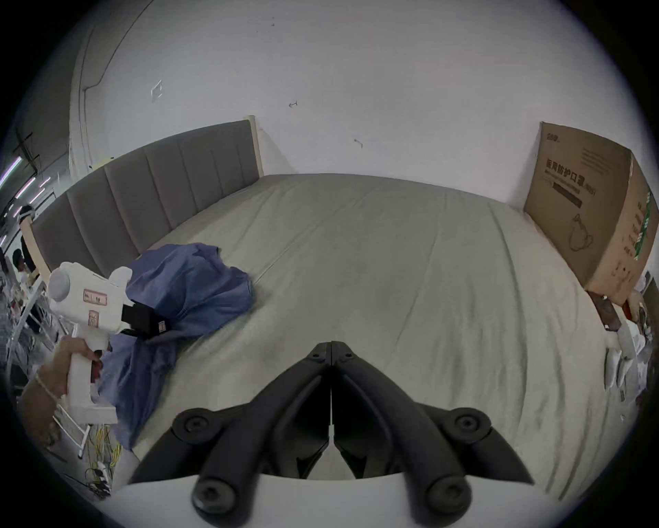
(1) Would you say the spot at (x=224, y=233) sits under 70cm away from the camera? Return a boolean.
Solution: true
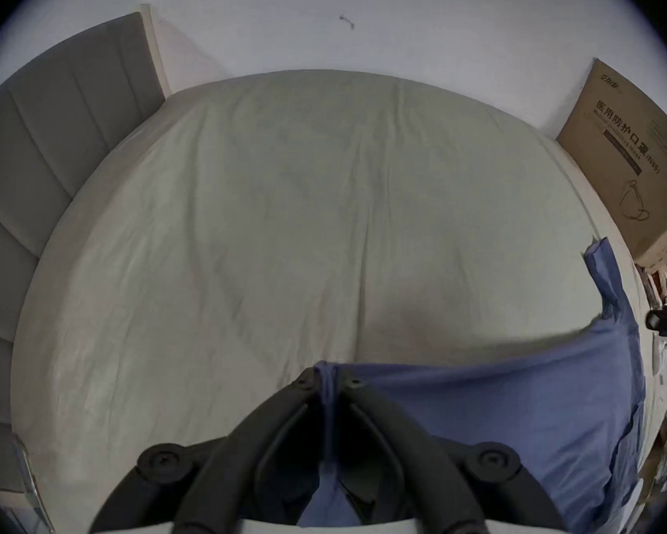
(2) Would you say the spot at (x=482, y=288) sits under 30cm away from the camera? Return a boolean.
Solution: true
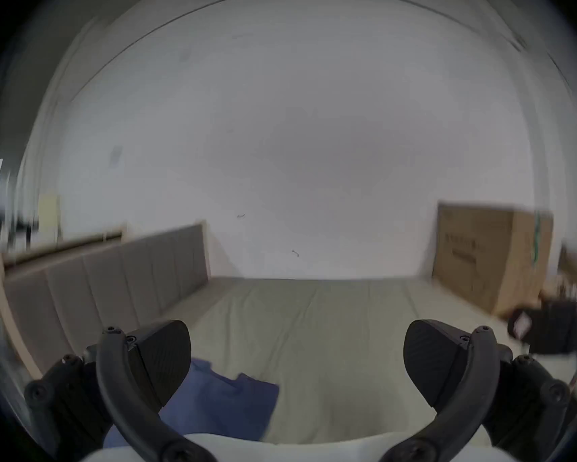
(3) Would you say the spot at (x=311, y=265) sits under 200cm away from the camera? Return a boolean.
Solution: true
